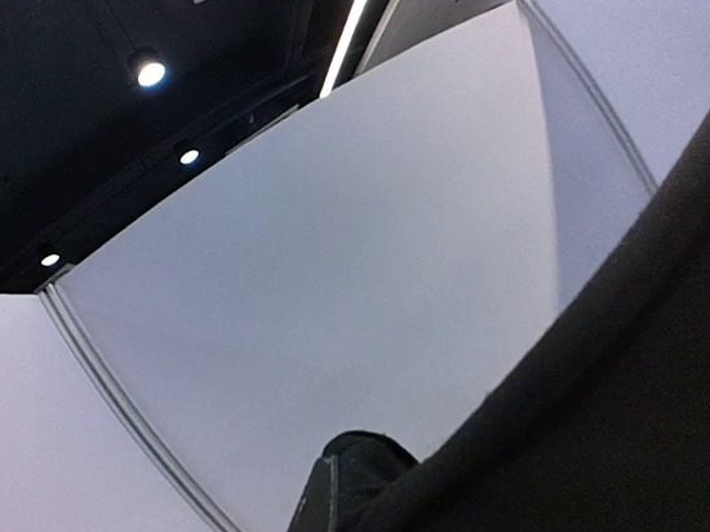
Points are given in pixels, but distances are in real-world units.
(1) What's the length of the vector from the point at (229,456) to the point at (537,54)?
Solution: About 105.5 cm
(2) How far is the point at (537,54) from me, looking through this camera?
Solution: About 88.3 cm
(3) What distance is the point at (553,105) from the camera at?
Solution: About 87.9 cm
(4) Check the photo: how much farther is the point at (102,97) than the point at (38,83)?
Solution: About 55.5 cm
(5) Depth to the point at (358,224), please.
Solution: About 75.4 cm
